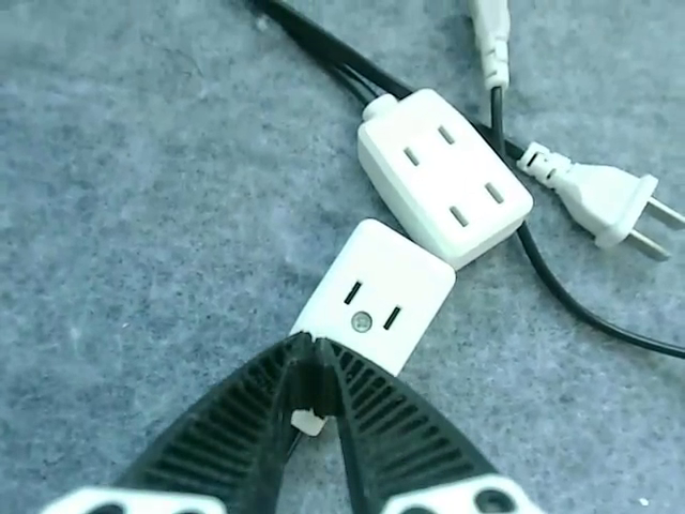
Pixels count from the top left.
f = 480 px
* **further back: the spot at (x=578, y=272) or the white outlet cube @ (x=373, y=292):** spot at (x=578, y=272)
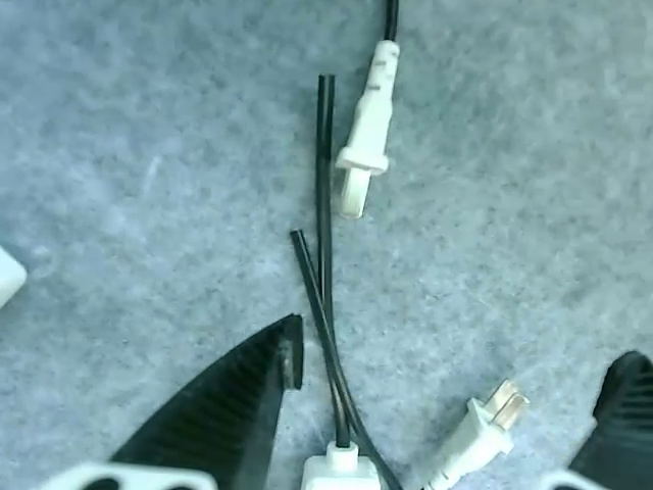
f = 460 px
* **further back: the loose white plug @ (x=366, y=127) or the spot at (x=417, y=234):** spot at (x=417, y=234)
